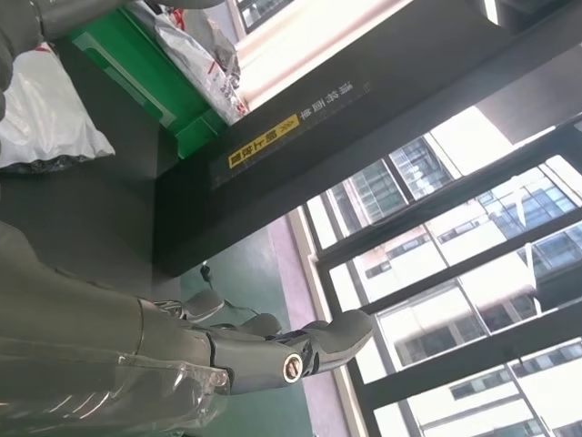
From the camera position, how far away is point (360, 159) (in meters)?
0.275

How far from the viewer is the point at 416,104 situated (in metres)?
0.254

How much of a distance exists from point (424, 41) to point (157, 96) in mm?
289

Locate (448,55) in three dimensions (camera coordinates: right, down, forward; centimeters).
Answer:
(10.1, -10.5, 25.8)

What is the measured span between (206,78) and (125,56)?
0.087 m

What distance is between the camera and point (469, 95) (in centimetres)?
25.1

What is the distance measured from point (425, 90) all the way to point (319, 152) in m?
0.078

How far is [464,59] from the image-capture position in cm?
25.0

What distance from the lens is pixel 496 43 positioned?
0.796 ft

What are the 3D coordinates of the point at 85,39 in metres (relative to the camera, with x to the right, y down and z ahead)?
(-0.210, -0.183, 0.388)

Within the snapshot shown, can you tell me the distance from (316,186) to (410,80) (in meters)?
0.094

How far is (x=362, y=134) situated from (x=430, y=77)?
0.055 m

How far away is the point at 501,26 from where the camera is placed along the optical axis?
0.806 ft

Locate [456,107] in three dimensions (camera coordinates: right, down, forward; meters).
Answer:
(0.106, -0.071, 0.257)

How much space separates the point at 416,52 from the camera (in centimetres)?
27.4

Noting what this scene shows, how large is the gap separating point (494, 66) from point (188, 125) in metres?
0.325

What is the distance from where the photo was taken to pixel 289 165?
286 mm

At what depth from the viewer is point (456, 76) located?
247 mm
